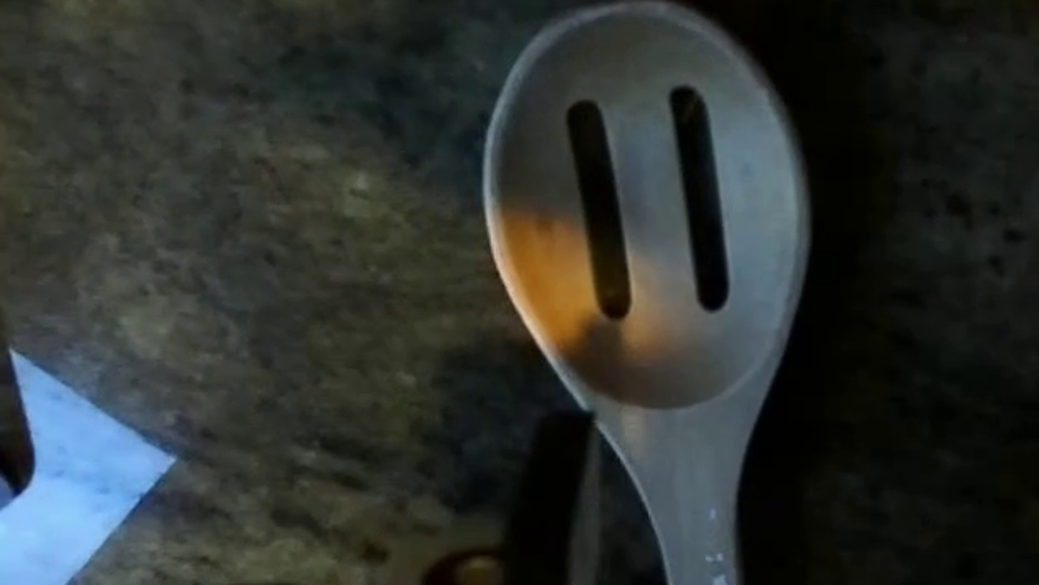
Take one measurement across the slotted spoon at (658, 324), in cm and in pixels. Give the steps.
Real size ~ 4.9 cm
Opposite edges: (515, 304), (785, 342)
Size in pixels = sqrt((785 - 515)**2 + (342 - 304)**2) = 273 px
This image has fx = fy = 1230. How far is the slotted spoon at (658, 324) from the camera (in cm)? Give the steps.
Distance = focal length * real size / size in pixels = 1230 * 4.9 / 273 = 22.1 cm
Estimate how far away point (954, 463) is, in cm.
24.1
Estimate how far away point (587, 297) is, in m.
0.23
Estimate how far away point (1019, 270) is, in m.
0.23
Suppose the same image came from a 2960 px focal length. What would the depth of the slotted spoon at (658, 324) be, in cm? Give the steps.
Distance = focal length * real size / size in pixels = 2960 * 4.9 / 273 = 53.1 cm
